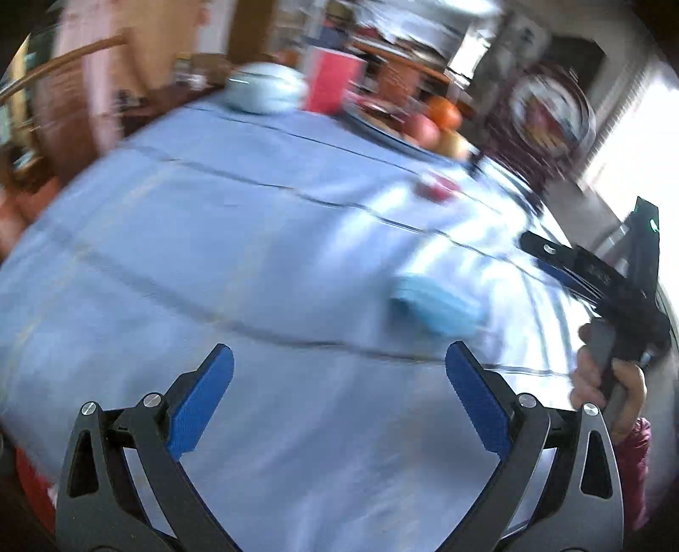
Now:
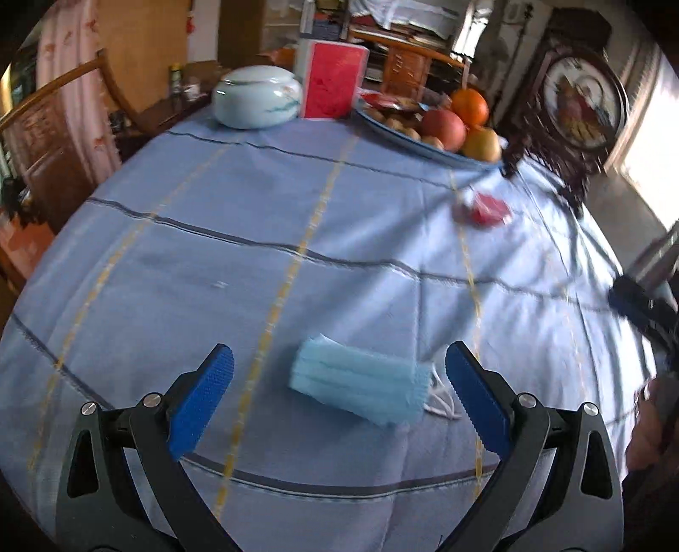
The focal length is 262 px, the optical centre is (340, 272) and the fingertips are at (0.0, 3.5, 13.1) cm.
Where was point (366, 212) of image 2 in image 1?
[346, 178]
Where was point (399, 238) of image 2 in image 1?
[370, 196]
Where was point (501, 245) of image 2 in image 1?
[452, 214]
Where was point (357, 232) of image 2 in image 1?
[338, 187]
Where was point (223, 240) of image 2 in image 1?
[236, 180]
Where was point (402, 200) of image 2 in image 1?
[376, 175]
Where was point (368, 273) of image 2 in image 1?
[345, 210]
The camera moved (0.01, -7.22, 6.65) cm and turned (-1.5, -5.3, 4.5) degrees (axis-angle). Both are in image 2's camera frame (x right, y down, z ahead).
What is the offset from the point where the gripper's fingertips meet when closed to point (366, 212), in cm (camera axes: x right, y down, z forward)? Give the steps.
Match in image 1: (346, 178)
Lens distortion: too large to triangulate
Depth by eye ≈ 24.9 cm
Right of the camera ≈ 2.6 cm
Down from the camera ≈ -5.8 cm
Offset = (right, down, depth) - fingertips = (2.6, -5.8, 24.9) - (0.0, 3.5, 13.1) = (2.6, -9.3, 11.8) cm
Would closing now pinch that exact spot? no
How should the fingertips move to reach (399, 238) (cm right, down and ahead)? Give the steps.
Match in image 1: (370, 196)
Lens distortion: small
With the camera's turn undone = (370, 196) rotated by (1.5, 5.3, -4.5) degrees = (389, 184)
Parallax in y = 184 - 238 = -54 px
Pixels from centre = 184 - 272 = -88 px
Depth = (focal length · move down - pixels from centre · move ahead) / parallax = (262 · (-7.22) - (-88) · 6.65) / (-54) = (-1891.64 - (-585.2)) / (-54) = -1306.44 / (-54) = 24.2 cm
Right of the camera ≈ 5.7 cm
Down from the camera ≈ -3.2 cm
Offset = (right, down, depth) - fingertips = (5.7, -3.2, 24.2) - (0.0, 3.5, 13.1) = (5.7, -6.7, 11.1) cm
Would closing now pinch that exact spot? no
